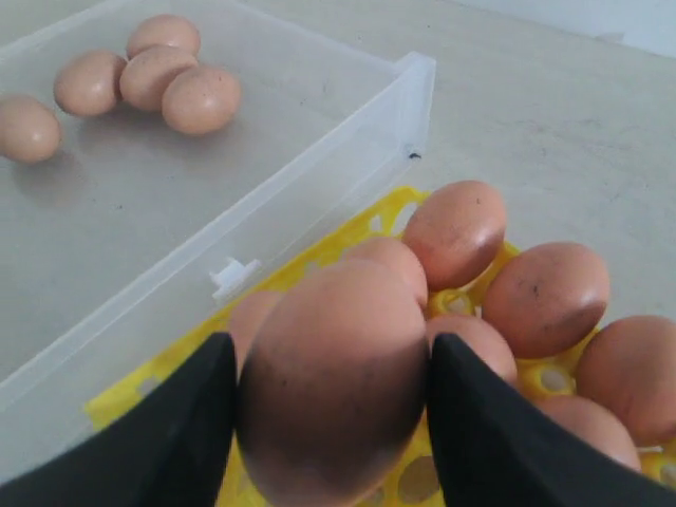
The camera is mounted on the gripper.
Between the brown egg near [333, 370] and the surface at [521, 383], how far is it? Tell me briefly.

The distance of the surface at [521, 383] from the brown egg near [333, 370] is about 13.4 cm.

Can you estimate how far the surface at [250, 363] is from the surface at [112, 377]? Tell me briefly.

The surface at [250, 363] lies at a distance from the surface at [112, 377] of about 15.1 cm.

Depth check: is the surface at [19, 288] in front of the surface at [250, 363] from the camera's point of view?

no

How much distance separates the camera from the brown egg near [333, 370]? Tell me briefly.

The camera is separated from the brown egg near [333, 370] by 9.9 cm.

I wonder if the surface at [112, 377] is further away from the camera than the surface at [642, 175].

no

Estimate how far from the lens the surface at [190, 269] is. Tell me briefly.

Relative to the camera, the surface at [190, 269] sits at a depth of 22.5 cm.

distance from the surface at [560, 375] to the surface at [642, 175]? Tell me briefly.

From the surface at [560, 375] to the surface at [642, 175] it is 19.8 cm.

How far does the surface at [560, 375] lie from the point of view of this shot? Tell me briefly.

The range from the camera to the surface at [560, 375] is 20.7 cm.

